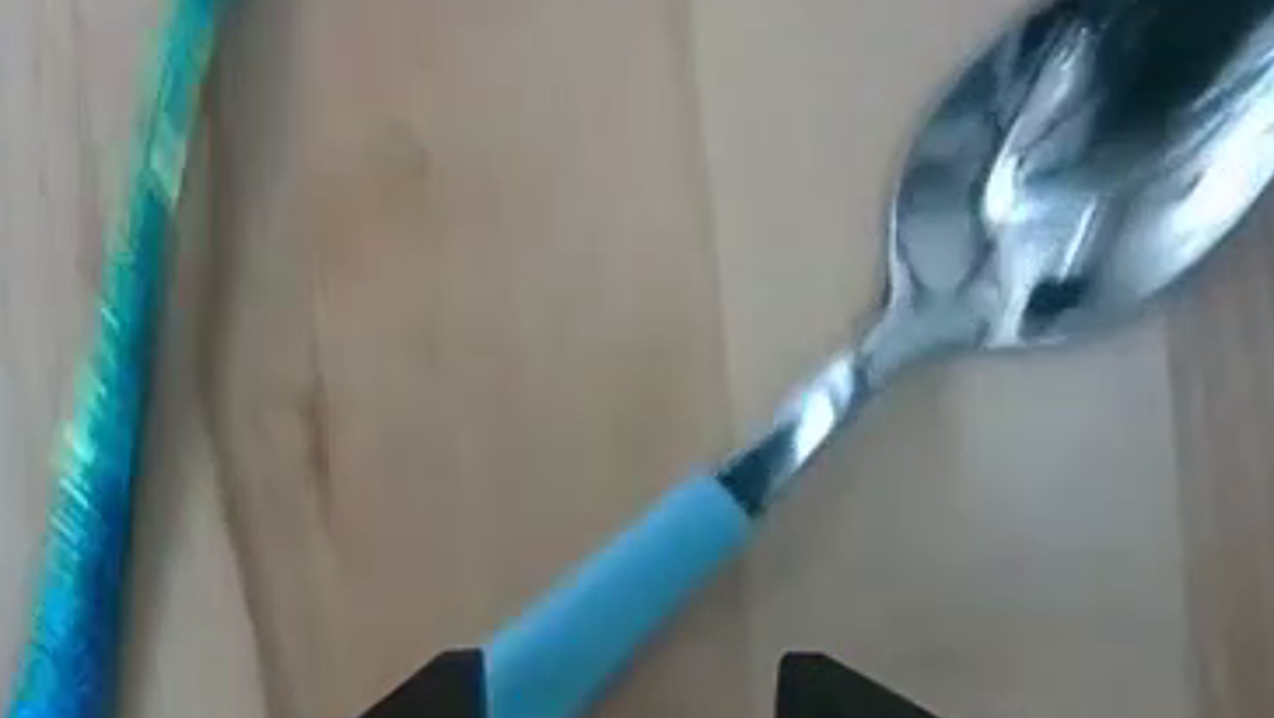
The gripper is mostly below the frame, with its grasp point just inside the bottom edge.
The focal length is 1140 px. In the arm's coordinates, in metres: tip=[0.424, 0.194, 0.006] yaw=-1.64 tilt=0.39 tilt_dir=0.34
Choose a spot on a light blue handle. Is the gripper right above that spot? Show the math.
Light blue handle: pixel (614, 611)
Going straight down, the gripper lands at: (643, 683)
Gap right in the image ≈ -0.003 m
Gap up in the image ≈ 0.008 m
Image right, in the arm's axes = (cos(yaw), sin(yaw)) = (cos(-1.64), sin(-1.64)) = (-0.069, -0.998)
Image up, in the arm's axes = (-sin(yaw), cos(yaw)) = (0.998, -0.069)
Move = gap right × image right + gap up × image up = -0.003 × (-0.069, -0.998) + 0.008 × (0.998, -0.069) = (0.008, 0.002) m
Target = tip + move = (0.424, 0.194) + (0.008, 0.002) = (0.432, 0.196) m
Length of the move = √(0.008² + 0.002²) = 0.008 m
Lined up (within 0.02 m)? 0.008 < 0.02, so yes
